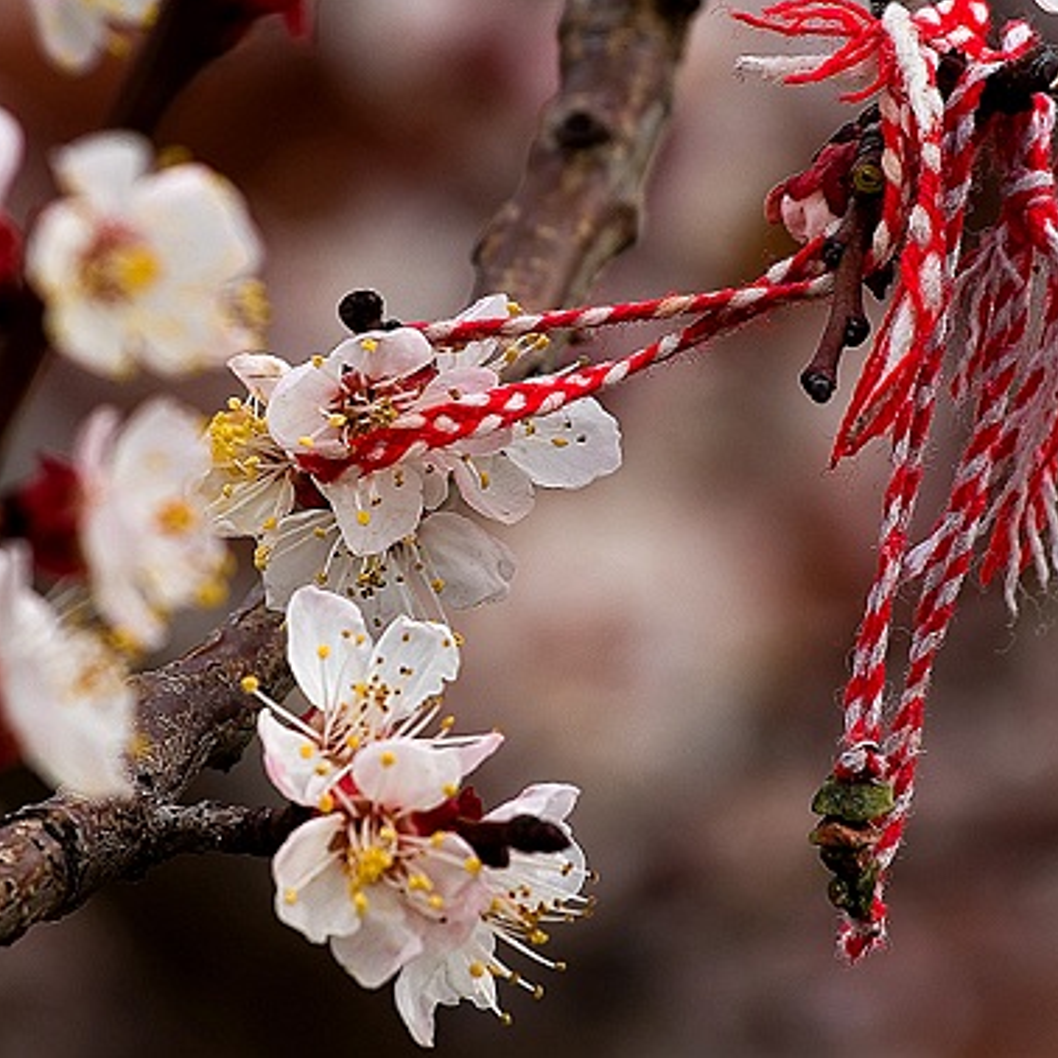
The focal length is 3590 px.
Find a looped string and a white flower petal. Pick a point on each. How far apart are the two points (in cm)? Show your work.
Looped string: pixel (891, 387), depth ≈ 35.9 cm
White flower petal: pixel (314, 883), depth ≈ 34.1 cm
Difference in the image plane ≈ 7.4 cm
Depth difference = 35.9 - 34.1 = 1.8 cm
Distance = √(difference in the image plane² + depth difference²) = √(7.4² + 1.8²) = 7.6 cm
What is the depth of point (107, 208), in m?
0.286
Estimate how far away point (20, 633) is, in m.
0.291
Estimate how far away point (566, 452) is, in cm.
37.3
